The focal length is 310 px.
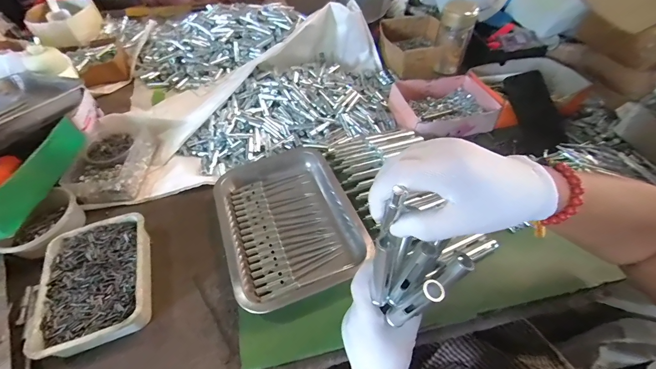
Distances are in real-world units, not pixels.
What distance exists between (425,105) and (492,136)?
0.144 m

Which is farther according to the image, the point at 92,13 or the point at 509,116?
the point at 92,13

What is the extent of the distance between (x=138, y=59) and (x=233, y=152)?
461mm

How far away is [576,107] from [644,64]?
4.65 inches

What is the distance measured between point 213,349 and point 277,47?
1.804 feet

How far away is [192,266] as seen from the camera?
46.7 cm

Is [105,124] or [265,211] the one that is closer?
[265,211]

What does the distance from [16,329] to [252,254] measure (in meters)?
0.295

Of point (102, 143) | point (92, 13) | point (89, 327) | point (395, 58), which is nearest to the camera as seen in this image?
point (89, 327)

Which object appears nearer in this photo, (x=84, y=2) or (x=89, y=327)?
(x=89, y=327)

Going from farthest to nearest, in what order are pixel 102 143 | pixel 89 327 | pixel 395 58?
pixel 395 58 → pixel 102 143 → pixel 89 327

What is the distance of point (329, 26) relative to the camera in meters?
0.727

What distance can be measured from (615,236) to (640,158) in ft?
1.190

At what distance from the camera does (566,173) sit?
25.2 cm

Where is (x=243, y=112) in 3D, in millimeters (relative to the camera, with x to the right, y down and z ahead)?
(-160, -138, 600)

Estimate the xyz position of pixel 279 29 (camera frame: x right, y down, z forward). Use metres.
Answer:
(-0.124, -0.392, 0.797)

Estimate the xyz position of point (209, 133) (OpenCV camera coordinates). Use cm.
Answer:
(-22.6, -9.7, 60.0)

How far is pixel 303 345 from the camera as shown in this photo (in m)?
0.382

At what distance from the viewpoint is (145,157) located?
58.3cm

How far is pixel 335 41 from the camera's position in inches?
29.61

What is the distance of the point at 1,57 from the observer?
638mm

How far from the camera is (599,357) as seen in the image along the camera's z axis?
2.107ft

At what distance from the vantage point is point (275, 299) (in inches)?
15.28
